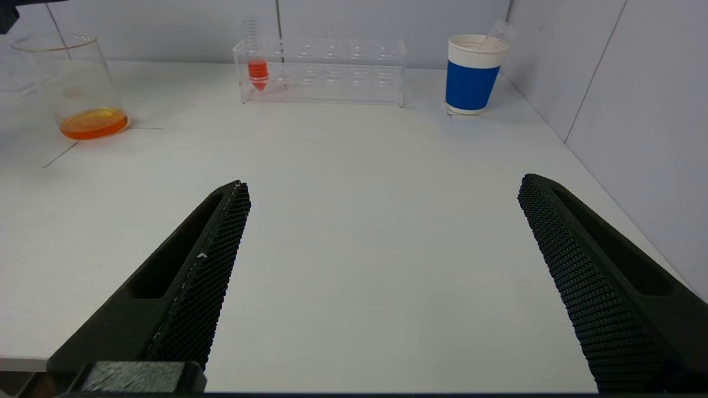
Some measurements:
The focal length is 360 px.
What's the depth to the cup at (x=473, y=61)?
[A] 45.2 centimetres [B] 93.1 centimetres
[A]
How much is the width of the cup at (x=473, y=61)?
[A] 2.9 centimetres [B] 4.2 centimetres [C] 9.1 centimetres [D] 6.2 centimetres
[D]
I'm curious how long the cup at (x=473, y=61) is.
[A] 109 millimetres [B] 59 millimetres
[A]
